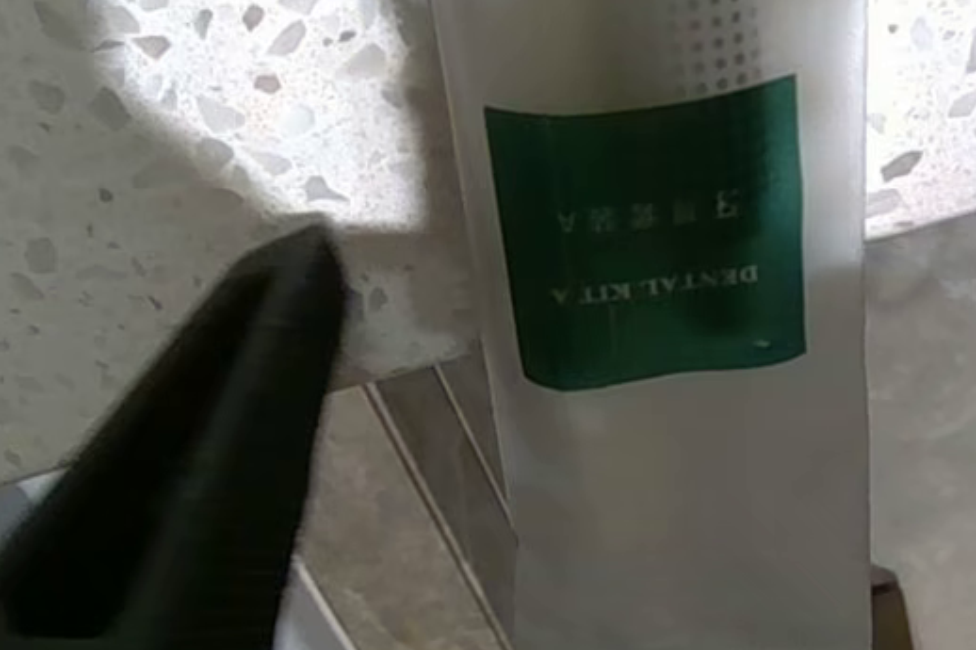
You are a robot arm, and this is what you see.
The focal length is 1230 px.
Can I get the width of the green label at (645, 195)? Tell me briefly. Measured across, the green label at (645, 195) comes to 2.7cm.
Report the depth value at the green label at (645, 195). Tell me briefly. Along the camera's viewing axis, the green label at (645, 195) is 10.9cm out.
